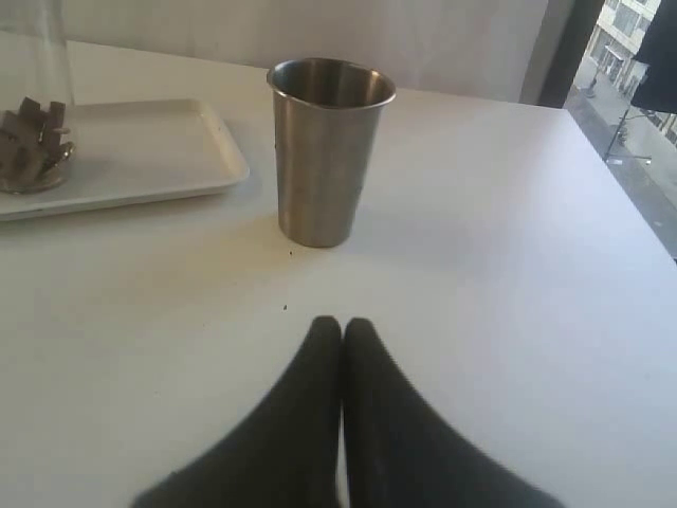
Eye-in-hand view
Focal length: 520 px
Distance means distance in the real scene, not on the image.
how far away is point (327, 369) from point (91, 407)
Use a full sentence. The estimated distance from point (327, 369) to point (91, 407) is 23.3 centimetres.
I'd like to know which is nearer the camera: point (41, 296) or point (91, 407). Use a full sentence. Between point (41, 296) and point (91, 407), the lens is nearest to point (91, 407).
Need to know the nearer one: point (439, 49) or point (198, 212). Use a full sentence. Between point (439, 49) and point (198, 212), the one closer to the camera is point (198, 212).
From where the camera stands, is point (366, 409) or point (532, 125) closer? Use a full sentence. Of point (366, 409) and point (532, 125), the one in front from the camera's view is point (366, 409).
